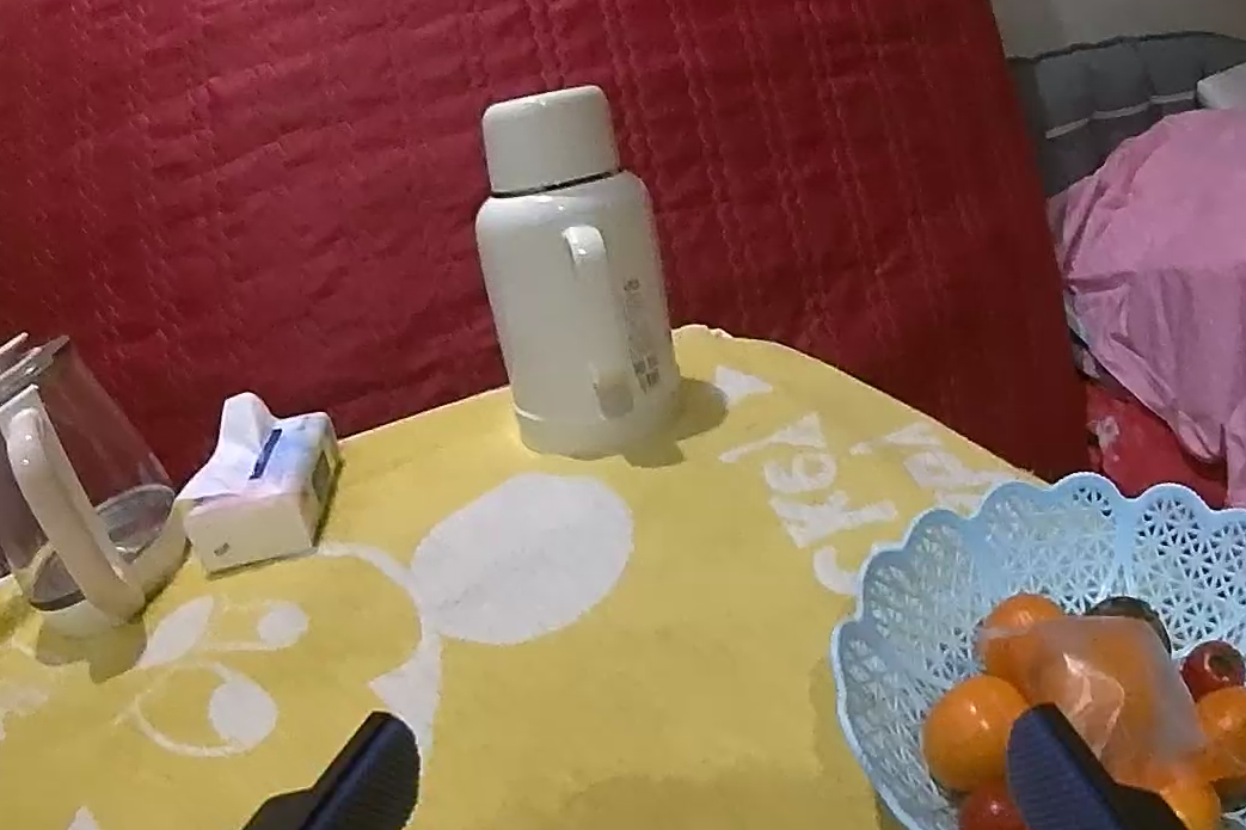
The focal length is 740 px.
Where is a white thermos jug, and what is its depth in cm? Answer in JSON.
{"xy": [570, 253], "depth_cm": 40.9}
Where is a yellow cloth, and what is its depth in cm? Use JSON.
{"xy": [649, 803], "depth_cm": 25.8}
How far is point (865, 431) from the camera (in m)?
0.48
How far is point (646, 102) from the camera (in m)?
0.92
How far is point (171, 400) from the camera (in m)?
0.81
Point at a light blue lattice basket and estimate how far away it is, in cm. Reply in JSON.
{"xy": [1080, 543], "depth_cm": 30.0}
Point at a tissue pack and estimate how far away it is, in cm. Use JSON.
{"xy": [257, 500], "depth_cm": 41.3}
